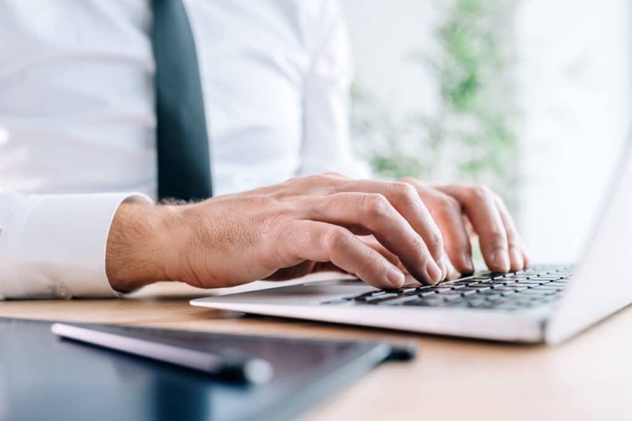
[INFO] closer to viewer the stylus pen vs the laptop keyboard: the stylus pen
